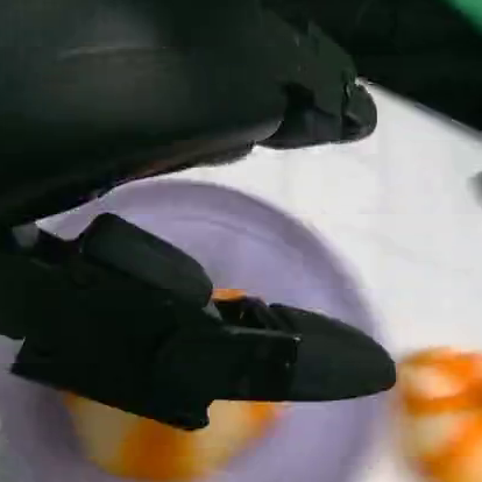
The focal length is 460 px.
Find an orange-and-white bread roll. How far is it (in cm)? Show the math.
Pixel: (129, 446)
Edges: (78, 437), (250, 444)
Apparent span = sqrt((250 - 78)^2 + (444 - 437)^2) = 172 px
Real span: about 7.6 cm
Distance = focal length * real span / apparent span = 460 * 7.6 / 172 = 20.3 cm
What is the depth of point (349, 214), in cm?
34.9
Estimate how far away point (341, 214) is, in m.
0.34
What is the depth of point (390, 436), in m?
0.25
